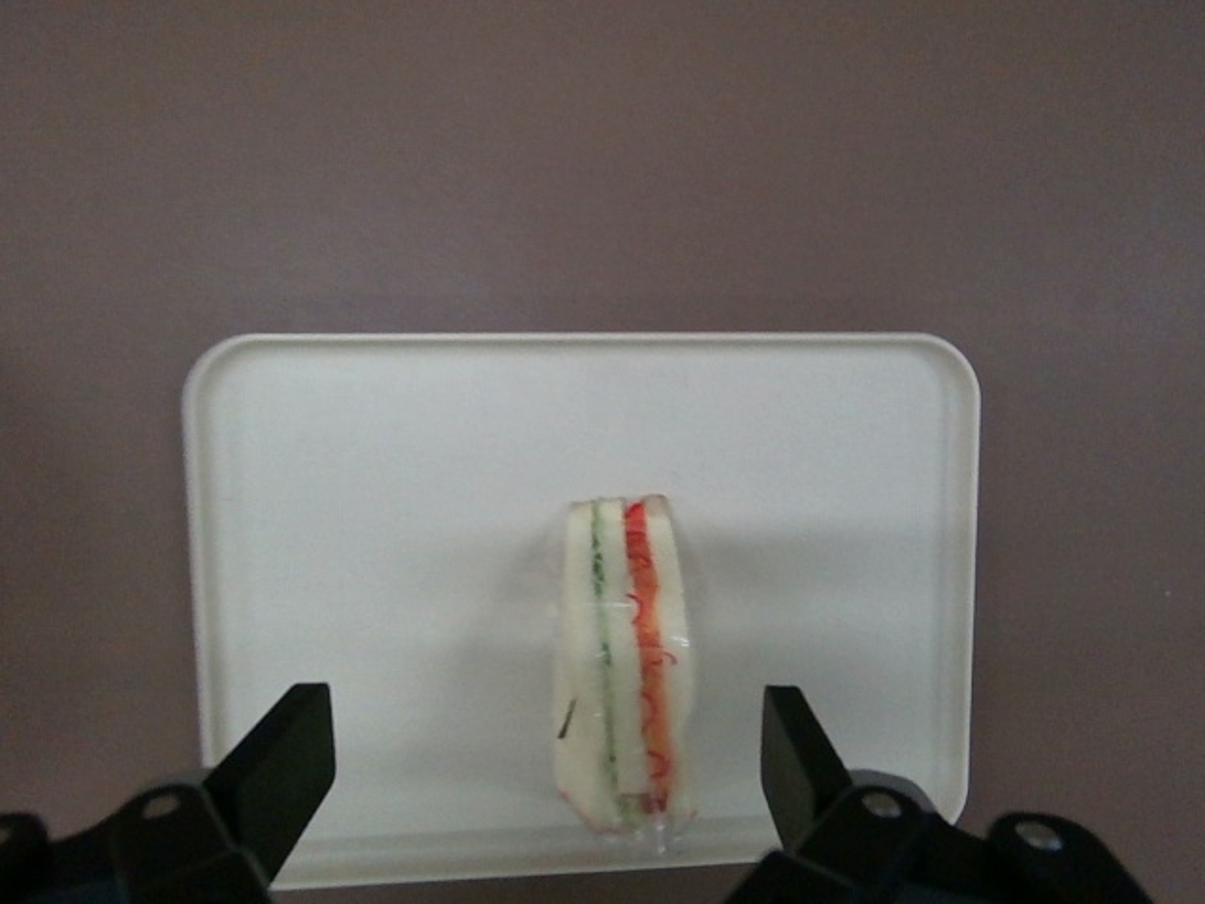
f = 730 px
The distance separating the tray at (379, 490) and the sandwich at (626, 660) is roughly 0.14m.
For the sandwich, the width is 0.06m.
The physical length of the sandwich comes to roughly 0.14m.
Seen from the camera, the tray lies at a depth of 0.35m.
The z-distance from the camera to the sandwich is 0.30m.
